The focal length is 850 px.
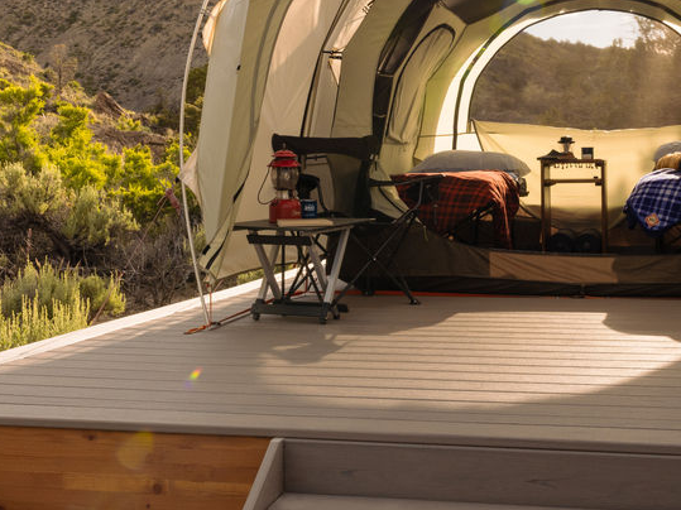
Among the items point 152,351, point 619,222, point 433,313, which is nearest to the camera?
point 152,351

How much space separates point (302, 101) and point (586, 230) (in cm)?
207

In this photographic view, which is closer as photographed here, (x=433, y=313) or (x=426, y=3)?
(x=433, y=313)

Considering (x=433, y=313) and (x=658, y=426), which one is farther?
(x=433, y=313)

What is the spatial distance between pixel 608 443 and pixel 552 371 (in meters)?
0.86

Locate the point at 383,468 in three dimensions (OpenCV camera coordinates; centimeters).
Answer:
(13, 61, 257)

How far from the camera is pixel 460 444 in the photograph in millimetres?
2512

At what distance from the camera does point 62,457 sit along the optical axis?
9.12ft

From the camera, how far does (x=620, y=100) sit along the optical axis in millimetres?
6105

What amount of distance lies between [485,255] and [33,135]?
18.4ft

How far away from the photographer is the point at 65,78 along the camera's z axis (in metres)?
24.5

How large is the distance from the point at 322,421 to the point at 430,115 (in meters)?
3.94

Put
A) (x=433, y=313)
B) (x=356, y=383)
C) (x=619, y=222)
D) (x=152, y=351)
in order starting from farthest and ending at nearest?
1. (x=619, y=222)
2. (x=433, y=313)
3. (x=152, y=351)
4. (x=356, y=383)

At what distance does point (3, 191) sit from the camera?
797 centimetres

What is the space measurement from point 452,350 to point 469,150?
283 centimetres

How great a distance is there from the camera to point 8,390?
10.4ft

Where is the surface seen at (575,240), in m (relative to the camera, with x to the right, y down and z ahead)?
(1.55, -0.10, 5.54)

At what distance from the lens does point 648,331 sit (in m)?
4.01

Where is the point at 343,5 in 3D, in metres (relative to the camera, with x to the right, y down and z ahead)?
(0.02, -1.57, 5.23)

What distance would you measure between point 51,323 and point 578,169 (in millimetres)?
3572

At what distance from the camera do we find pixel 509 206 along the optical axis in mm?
5416

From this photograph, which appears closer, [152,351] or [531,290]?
[152,351]

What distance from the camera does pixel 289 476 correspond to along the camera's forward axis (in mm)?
2640
